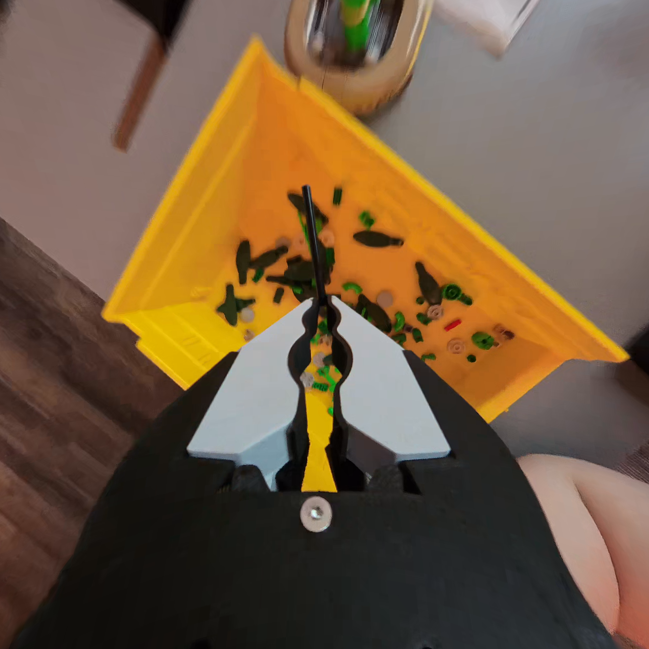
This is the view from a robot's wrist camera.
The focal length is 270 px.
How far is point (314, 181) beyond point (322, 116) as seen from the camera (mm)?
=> 93 millimeters
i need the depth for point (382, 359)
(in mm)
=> 92 millimeters
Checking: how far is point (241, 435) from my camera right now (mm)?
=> 68 millimeters
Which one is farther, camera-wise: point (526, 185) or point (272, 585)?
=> point (526, 185)
